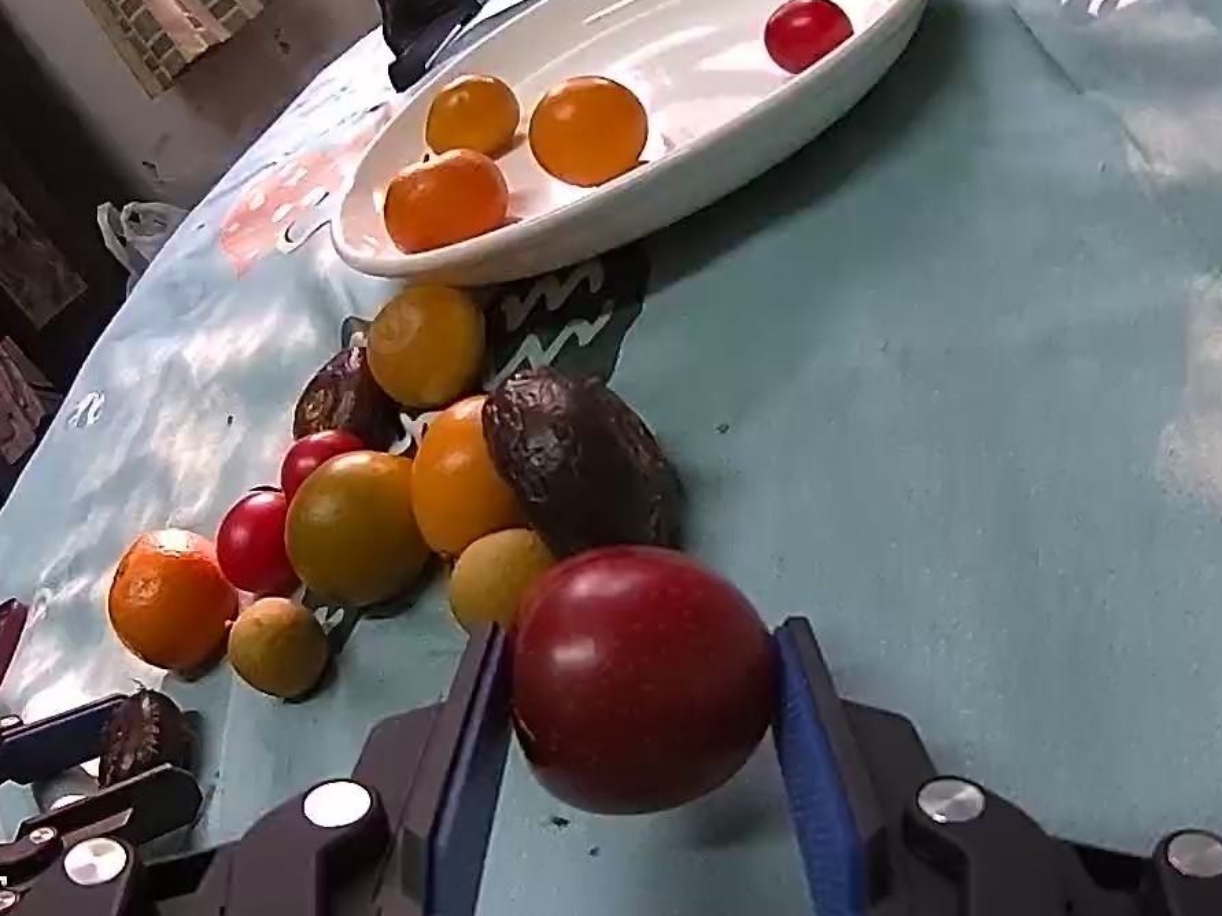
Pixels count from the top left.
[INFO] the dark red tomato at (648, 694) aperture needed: 4 centimeters
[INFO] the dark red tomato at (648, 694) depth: 10 centimeters
